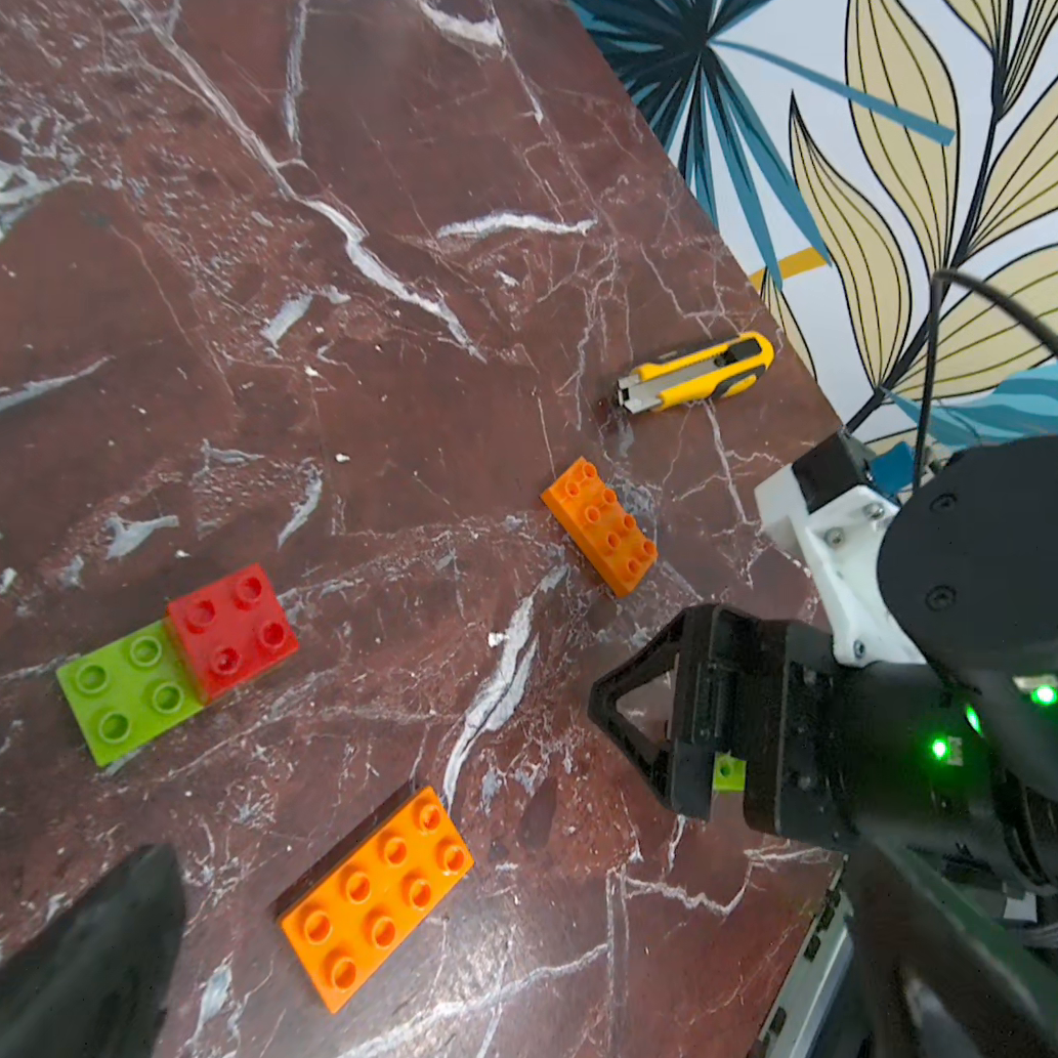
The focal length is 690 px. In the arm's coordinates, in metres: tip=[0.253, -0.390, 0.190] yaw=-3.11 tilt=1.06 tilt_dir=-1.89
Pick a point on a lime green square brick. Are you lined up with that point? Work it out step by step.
Lime green square brick: pixel (129, 689)
Going straight down, the gripper lands at: (235, 875)
Error right in the image ≈ -0.044 m
Error up in the image ≈ 0.049 m
Image right, in the arm's axes = (cos(yaw), sin(yaw)) = (cos(-3.11), sin(-3.11)) = (-1.000, -0.032)
Image up, in the arm's axes = (-sin(yaw), cos(yaw)) = (0.032, -1.000)
Move = error right · image right + error up · image up = -0.044 · (-1.000, -0.032) + 0.049 · (0.032, -1.000) = (0.046, -0.048) m
Goal = tip + move = (0.253, -0.390) + (0.046, -0.048) = (0.299, -0.438) m
Length of the move = √(0.046² + (-0.048)²) = 0.066 m
Lined up (within 0.02 m)? 0.066 ≥ 0.02, so no
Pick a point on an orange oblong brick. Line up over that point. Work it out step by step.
Orange oblong brick: pixel (614, 544)
Going straight down, the gripper lands at: (235, 875)
Error right in the image ≈ 0.153 m
Error up in the image ≈ 0.137 m
Image right, in the arm's axes = (cos(yaw), sin(yaw)) = (cos(-3.11), sin(-3.11)) = (-1.000, -0.032)
Image up, in the arm's axes = (-sin(yaw), cos(yaw)) = (0.032, -1.000)
Move = error right · image right + error up · image up = 0.153 · (-1.000, -0.032) + 0.137 · (0.032, -1.000) = (-0.149, -0.142) m
Goal = tip + move = (0.253, -0.390) + (-0.149, -0.142) = (0.104, -0.532) m
Length of the move = √((-0.149)² + (-0.142)²) = 0.206 m
Lined up before moving (within 0.02 m)? 0.206 ≥ 0.02, so no
